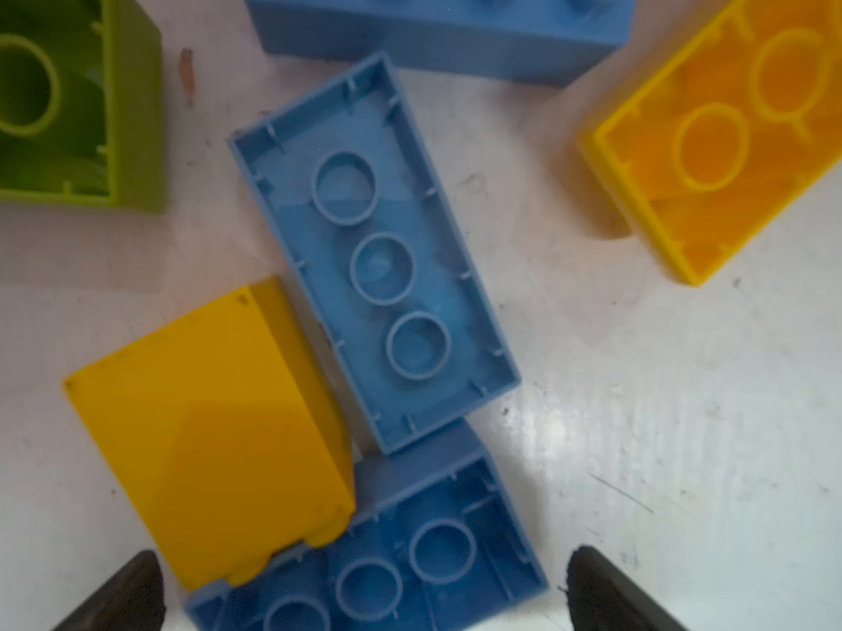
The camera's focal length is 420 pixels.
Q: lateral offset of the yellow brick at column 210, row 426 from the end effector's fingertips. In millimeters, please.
left by 22

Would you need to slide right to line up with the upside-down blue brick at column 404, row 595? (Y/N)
Y

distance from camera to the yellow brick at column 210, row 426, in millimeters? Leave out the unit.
65

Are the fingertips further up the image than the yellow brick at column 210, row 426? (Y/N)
N

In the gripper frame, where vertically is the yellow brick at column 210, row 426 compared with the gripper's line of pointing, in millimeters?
up by 47

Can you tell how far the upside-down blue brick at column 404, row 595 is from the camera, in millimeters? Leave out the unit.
91

